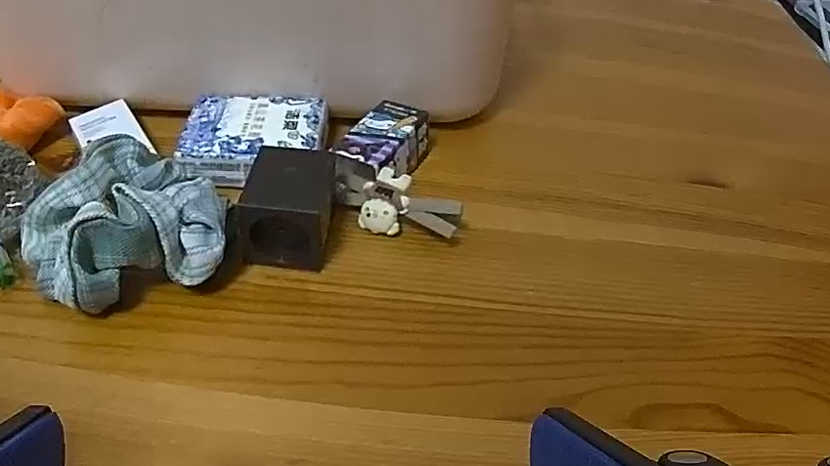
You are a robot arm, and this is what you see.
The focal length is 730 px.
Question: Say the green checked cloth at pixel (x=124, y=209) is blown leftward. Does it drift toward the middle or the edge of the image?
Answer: The edge

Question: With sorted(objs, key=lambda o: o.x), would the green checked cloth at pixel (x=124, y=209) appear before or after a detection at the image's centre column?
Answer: Before

